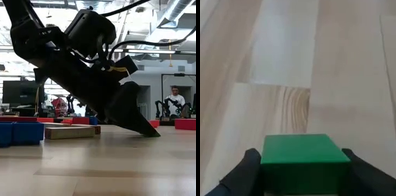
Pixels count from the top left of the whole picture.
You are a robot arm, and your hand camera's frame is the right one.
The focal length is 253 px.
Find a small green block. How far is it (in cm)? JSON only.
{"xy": [305, 162], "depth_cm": 8.6}
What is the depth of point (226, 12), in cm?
19.2
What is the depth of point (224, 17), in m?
0.187
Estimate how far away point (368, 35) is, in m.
0.170
